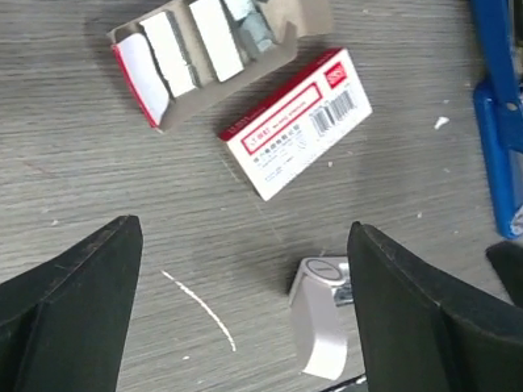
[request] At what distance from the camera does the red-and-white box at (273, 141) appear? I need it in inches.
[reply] Around 9 inches.
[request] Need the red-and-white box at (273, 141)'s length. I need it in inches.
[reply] Somewhere around 3 inches.
